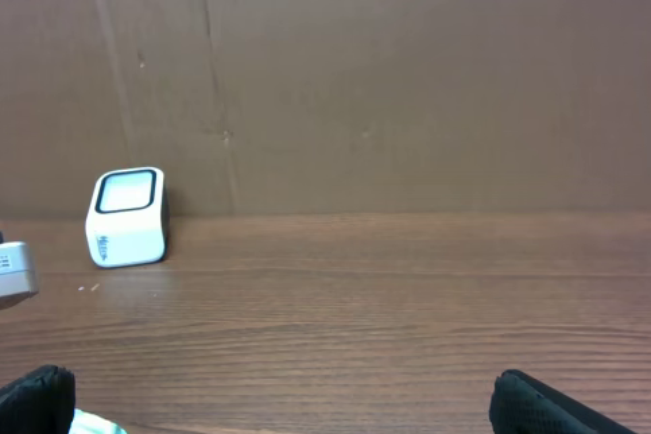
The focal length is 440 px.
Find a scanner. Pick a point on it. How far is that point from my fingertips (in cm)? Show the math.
Where the fingertips would meet: at (283, 390), depth ≈ 9.5 cm
Scanner: at (128, 214), depth ≈ 51.8 cm
Ahead = object depth - fingertip depth = 51.8 - 9.5 = 42.3 cm
Right of the fingertips ≈ -18.5 cm
Down from the fingertips ≈ -5.3 cm
Straight-line distance = √(ahead² + right² + down²) = √(42.3² + (-18.5)² + (-5.3)²) = 46.5 cm
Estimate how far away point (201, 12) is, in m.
0.539
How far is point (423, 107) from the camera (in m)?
0.553
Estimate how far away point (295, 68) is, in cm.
55.3
